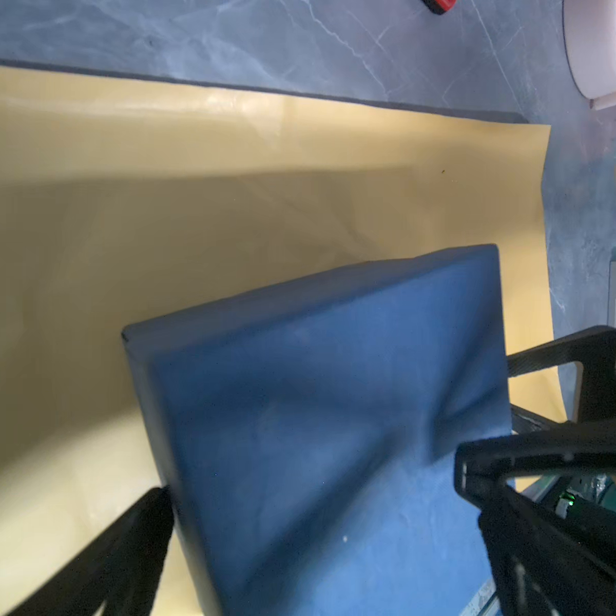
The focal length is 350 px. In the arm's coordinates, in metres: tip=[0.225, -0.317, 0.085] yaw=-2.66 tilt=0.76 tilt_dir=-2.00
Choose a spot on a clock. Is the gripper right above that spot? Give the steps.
Clock: pixel (609, 29)
Going straight down, the gripper lands at: (322, 502)
Error right in the picture ≈ 0.321 m
Error up in the picture ≈ 0.272 m
Picture right, in the arm's axes = (cos(yaw), sin(yaw)) = (cos(-2.66), sin(-2.66)) = (-0.886, -0.463)
Picture up, in the arm's axes = (-sin(yaw), cos(yaw)) = (0.463, -0.886)
Move = error right * picture right + error up * picture up = 0.321 * (-0.886, -0.463) + 0.272 * (0.463, -0.886) = (-0.158, -0.390) m
Goal = tip + move = (0.225, -0.317) + (-0.158, -0.390) = (0.067, -0.707) m
Distance to move = sqrt((-0.158)^2 + (-0.390)^2) = 0.421 m
Lined up (within 0.02 m)? 0.421 >= 0.02, so no
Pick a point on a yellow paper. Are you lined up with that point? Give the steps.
Yellow paper: pixel (69, 206)
Going straight down, the gripper lands at: (322, 502)
Error right in the picture ≈ -0.055 m
Error up in the picture ≈ 0.082 m
Picture right, in the arm's axes = (cos(yaw), sin(yaw)) = (cos(-2.66), sin(-2.66)) = (-0.886, -0.463)
Picture up, in the arm's axes = (-sin(yaw), cos(yaw)) = (0.463, -0.886)
Move = error right * picture right + error up * picture up = -0.055 * (-0.886, -0.463) + 0.082 * (0.463, -0.886) = (0.087, -0.047) m
Goal = tip + move = (0.225, -0.317) + (0.087, -0.047) = (0.312, -0.364) m
Distance to move = sqrt(0.087^2 + (-0.047)^2) = 0.099 m
Lined up (within 0.02 m)? 0.099 >= 0.02, so no
